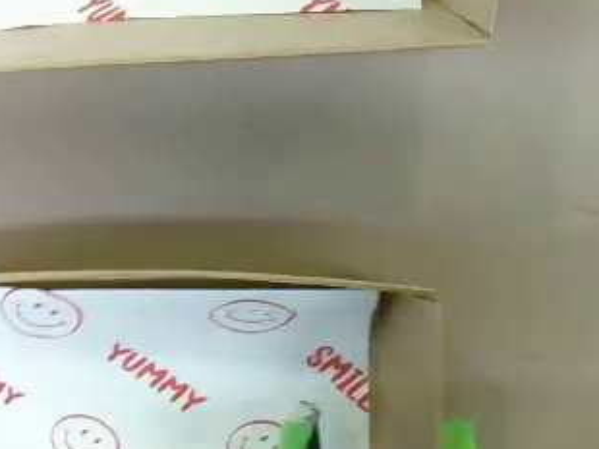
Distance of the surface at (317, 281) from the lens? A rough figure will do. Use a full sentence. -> The z-distance from the camera to the surface at (317, 281) is 15 cm.
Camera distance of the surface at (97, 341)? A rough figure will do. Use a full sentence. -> The surface at (97, 341) lies at roughly 15 cm from the camera.
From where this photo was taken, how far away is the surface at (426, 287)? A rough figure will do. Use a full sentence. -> From the look of it, the surface at (426, 287) is 15 cm from the camera.
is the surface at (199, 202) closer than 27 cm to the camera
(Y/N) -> Y
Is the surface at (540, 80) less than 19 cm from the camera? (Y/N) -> Y
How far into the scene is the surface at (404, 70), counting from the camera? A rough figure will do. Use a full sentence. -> The estimated depth of the surface at (404, 70) from the camera is 14 cm.
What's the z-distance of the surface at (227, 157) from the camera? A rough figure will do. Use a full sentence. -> From the lens, the surface at (227, 157) is about 15 cm away.
